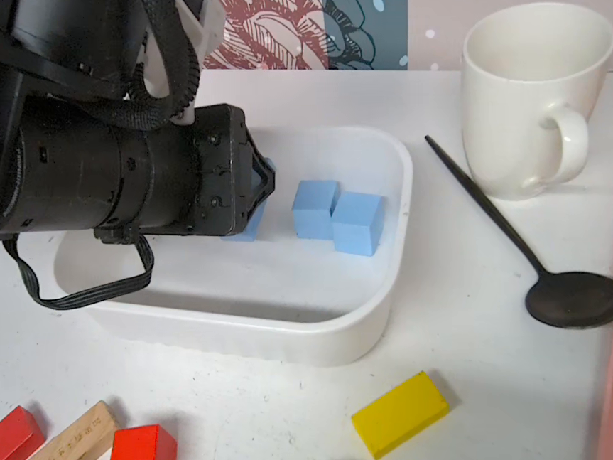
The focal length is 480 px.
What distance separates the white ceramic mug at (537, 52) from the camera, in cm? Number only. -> 32.2
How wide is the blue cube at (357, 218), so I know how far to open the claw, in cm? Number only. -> 3.6
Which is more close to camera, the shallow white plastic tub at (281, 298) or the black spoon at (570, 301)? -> black spoon
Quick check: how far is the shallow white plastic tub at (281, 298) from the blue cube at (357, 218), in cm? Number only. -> 7.6
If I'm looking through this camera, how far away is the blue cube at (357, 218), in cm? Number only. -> 33.7
